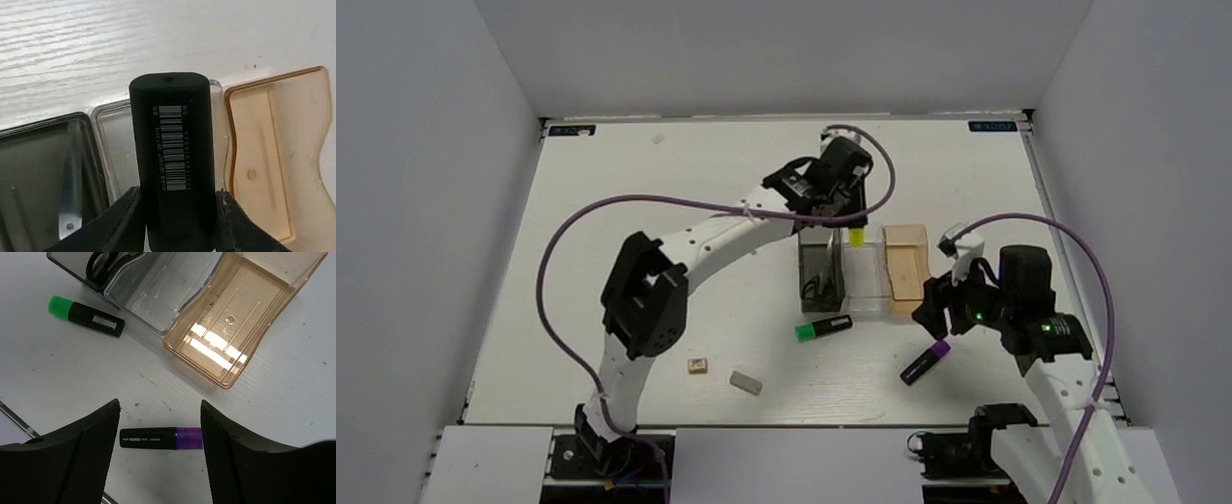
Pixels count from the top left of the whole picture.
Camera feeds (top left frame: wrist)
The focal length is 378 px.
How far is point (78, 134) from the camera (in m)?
0.267
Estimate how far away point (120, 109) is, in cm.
27.5
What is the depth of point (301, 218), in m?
0.348
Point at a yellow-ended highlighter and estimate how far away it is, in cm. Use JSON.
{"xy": [174, 171], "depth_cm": 12.9}
